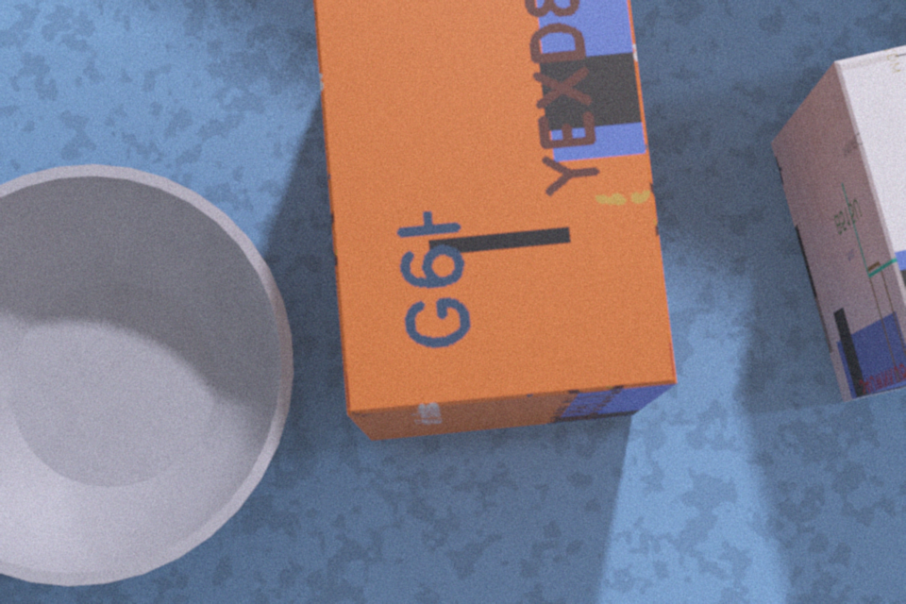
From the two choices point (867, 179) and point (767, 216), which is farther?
point (767, 216)

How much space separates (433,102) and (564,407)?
0.256 ft

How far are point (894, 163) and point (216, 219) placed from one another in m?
0.163

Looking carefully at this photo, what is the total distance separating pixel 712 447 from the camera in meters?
0.370

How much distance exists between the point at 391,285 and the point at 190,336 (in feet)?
0.314

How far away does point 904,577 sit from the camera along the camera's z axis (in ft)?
1.194

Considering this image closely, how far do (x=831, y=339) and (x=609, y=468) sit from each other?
0.069 m

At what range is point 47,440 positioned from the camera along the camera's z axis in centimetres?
36.8

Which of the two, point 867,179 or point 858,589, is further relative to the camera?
point 858,589

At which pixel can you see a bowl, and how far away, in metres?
(128,373), 0.371 metres

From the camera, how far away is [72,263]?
1.219ft

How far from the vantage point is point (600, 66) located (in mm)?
305

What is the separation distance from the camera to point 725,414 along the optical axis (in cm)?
37.2

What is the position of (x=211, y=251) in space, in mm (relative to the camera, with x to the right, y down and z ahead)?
(-63, -13, 361)

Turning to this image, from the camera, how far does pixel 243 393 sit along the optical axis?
1.191 feet

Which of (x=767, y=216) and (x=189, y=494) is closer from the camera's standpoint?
(x=189, y=494)

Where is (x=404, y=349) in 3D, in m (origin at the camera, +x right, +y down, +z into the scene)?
(-0.010, 0.010, 0.295)

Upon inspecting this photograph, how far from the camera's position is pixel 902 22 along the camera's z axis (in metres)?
0.390
